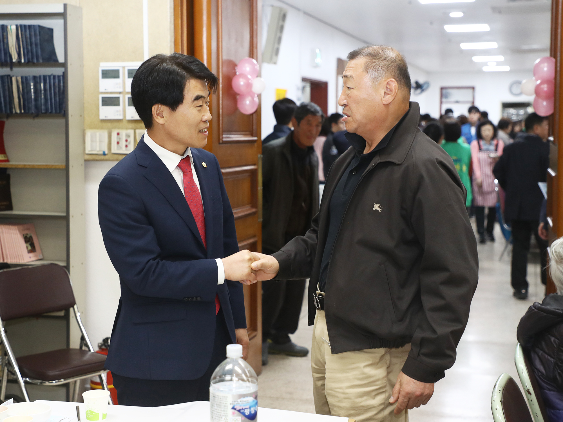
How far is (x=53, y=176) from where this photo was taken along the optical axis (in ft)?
11.4

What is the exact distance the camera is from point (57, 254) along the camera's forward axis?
3.50 meters

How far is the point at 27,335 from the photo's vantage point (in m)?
3.48

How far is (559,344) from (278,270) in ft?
3.19

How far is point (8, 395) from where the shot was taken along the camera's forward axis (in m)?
3.16

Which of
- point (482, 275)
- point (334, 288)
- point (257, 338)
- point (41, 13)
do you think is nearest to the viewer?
point (334, 288)

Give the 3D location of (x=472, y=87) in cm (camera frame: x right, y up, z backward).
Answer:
(677, 437, -1962)

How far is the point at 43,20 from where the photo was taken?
11.0 feet

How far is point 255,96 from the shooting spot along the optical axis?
3479 mm

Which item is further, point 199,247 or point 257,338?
point 257,338

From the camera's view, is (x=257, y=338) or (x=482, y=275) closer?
(x=257, y=338)

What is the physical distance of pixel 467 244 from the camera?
1.61 metres

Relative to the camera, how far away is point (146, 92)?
181 centimetres

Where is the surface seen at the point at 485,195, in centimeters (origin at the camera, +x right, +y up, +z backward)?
(296, 22, -804)

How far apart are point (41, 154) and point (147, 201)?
2110mm

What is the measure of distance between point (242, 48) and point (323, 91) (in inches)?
256

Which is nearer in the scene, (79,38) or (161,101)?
(161,101)

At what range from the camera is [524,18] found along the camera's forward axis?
9.57 m

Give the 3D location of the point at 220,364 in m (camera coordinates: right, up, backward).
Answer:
(-0.15, -0.38, -1.35)

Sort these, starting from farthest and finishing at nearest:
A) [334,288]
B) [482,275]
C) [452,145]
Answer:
[452,145] > [482,275] > [334,288]

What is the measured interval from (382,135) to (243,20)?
6.80 feet

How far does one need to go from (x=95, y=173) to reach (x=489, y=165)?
629cm

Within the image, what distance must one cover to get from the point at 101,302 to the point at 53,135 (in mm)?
1096
